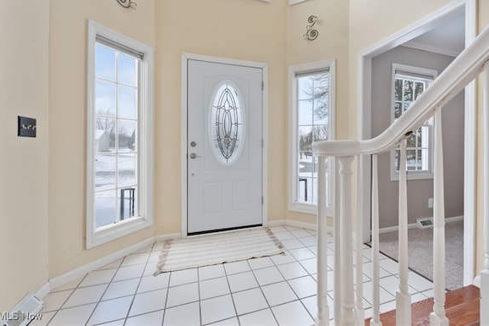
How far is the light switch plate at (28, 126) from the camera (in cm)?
155.1
